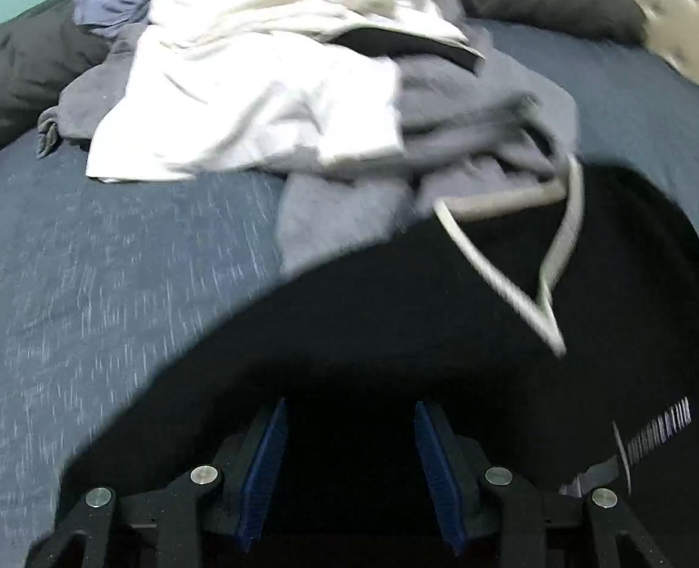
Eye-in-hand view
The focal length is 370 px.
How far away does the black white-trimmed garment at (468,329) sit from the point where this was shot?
Approx. 5.4 in.
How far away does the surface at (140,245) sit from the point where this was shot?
Approx. 7.9 in.
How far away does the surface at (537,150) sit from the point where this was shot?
Approx. 9.5 in.
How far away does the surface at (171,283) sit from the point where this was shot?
Approx. 7.3 in.
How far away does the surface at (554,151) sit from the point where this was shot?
Approx. 9.0 in.
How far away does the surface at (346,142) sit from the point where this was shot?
Approx. 8.2 in.
